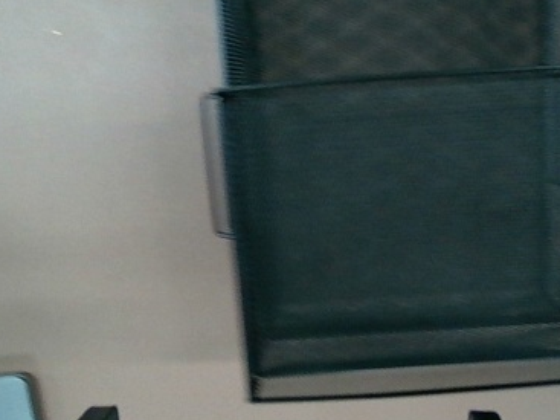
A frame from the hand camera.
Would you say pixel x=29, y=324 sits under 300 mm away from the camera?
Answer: nope
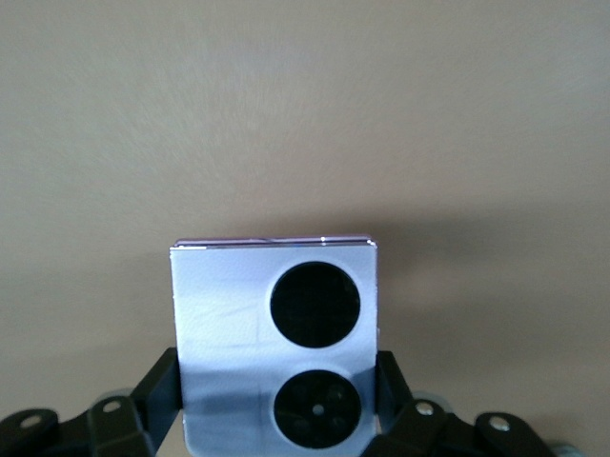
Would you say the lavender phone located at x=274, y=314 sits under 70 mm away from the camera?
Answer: nope
